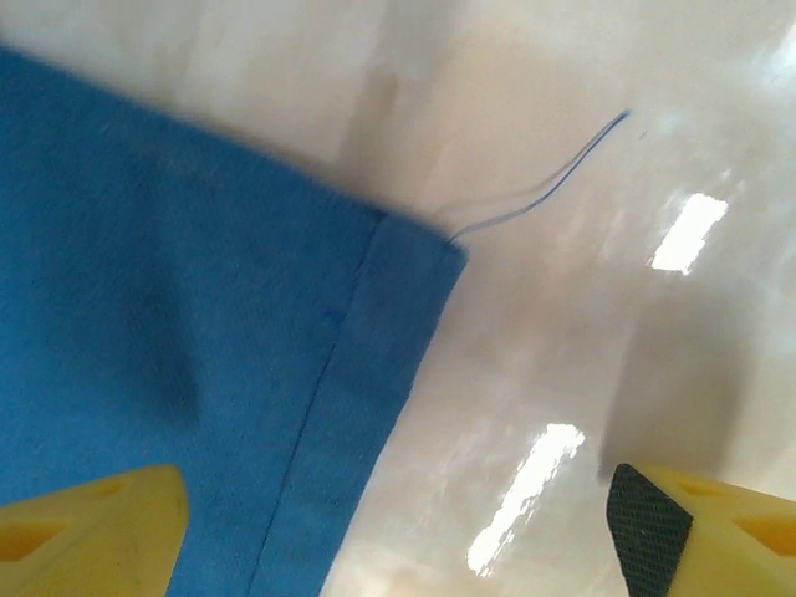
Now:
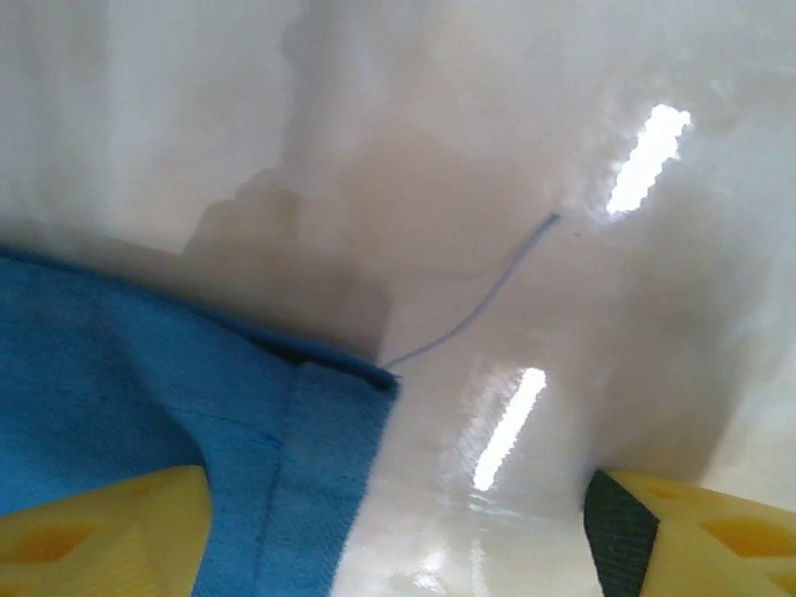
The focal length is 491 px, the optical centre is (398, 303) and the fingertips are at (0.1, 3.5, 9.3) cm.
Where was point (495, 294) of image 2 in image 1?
[558, 185]
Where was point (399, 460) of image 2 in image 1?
[446, 367]
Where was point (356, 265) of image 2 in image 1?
[440, 149]
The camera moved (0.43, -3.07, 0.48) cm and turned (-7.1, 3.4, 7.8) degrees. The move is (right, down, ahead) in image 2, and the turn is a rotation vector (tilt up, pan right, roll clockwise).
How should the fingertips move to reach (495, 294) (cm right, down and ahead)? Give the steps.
Same point in image 1: (558, 185)
Lens distortion: small
Corrected for the turn = (558, 185) rotated by (7.1, -3.4, -7.8) degrees = (510, 102)
Shift in y = 102 - 294 = -192 px
Pixels from centre = 102 - 303 = -201 px
Depth = (focal length * move down - pixels from centre * move ahead) / shift = (491 * (-3.07) - (-201) * 0.48) / (-192) = (-1507.37 - (-96.48)) / (-192) = -1410.89 / (-192) = 7.3 cm
Right of the camera = (x - centre x) * depth / focal length = (495 - 398) * 7.3 / 491 = 1.4 cm
Down from the camera = (y - centre y) * depth / focal length = (294 - 303) * 7.3 / 491 = -0.1 cm
From the fingertips = (right, down, depth) - fingertips = (1.4, -0.1, 7.3) - (0.1, 3.5, 9.3) = (1.3, -3.6, -2.0) cm
Between the fingers? no
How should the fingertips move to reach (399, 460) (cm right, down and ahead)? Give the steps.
Same point in image 1: (446, 367)
Lens distortion: small
Corrected for the turn = (446, 367) rotated by (7.1, -3.4, -7.8) degrees = (421, 301)
Shift in y = 301 - 460 = -159 px
Pixels from centre = 301 - 303 = -2 px
Depth = (focal length * move down - pixels from centre * move ahead) / shift = (491 * (-3.07) - (-2) * 0.48) / (-159) = (-1507.37 - (-0.96)) / (-159) = -1506.41 / (-159) = 9.5 cm
Right of the camera = (x - centre x) * depth / focal length = (399 - 398) * 9.5 / 491 = 0.0 cm
Down from the camera = (y - centre y) * depth / focal length = (460 - 303) * 9.5 / 491 = 3.0 cm
From the fingertips = (right, down, depth) - fingertips = (0.0, 3.0, 9.5) - (0.1, 3.5, 9.3) = (-0.1, -0.5, 0.2) cm
Between the fingers? yes
